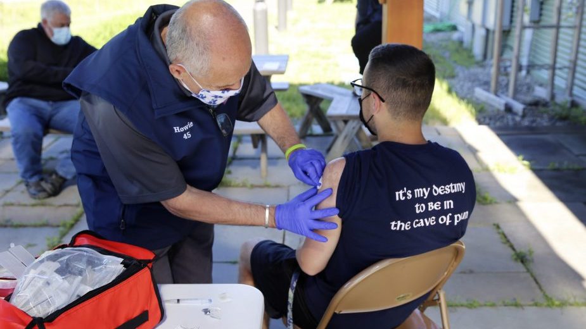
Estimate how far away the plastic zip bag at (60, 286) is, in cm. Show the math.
Opposite edges: (17, 308), (115, 256)
Physical size ~ 25.9 cm
Size in the image = sqrt((115 - 17)**2 + (308 - 256)**2) = 111 px
Focal length ~ 610 px
Depth = focal length * physical size / size in the image = 610 * 25.9 / 111 = 142.3 cm
